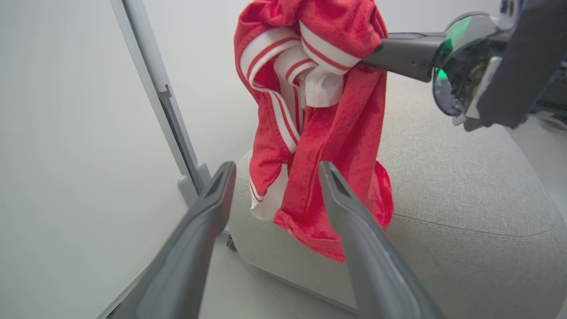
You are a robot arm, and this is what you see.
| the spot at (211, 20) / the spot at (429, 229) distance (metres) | 0.786 |
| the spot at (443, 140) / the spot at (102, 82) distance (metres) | 0.682 |
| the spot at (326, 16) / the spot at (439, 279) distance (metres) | 0.330 |
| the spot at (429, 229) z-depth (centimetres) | 26.9 |
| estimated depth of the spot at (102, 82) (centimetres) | 44.1 |
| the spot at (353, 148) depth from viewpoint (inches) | 7.1 |
